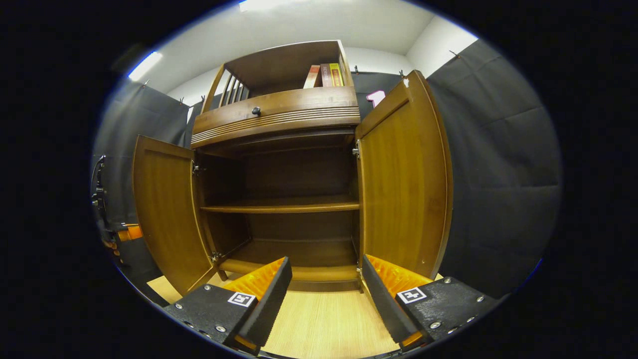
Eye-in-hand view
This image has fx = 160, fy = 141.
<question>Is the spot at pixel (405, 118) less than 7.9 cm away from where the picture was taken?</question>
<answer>no</answer>
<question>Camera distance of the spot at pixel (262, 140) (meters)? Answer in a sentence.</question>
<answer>The distance from the camera to the spot at pixel (262, 140) is 0.435 m.</answer>
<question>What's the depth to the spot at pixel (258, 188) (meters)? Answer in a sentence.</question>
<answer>The z-distance from the camera to the spot at pixel (258, 188) is 0.771 m.</answer>
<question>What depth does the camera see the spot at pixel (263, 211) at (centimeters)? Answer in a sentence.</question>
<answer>In camera coordinates, the spot at pixel (263, 211) has a depth of 43.1 cm.</answer>
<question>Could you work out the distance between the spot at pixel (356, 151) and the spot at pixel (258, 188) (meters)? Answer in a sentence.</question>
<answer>distance from the spot at pixel (356, 151) to the spot at pixel (258, 188) is roughly 0.565 m</answer>
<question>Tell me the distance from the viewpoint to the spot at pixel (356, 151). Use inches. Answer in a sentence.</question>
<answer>The camera sees the spot at pixel (356, 151) at a depth of 15.8 in.</answer>
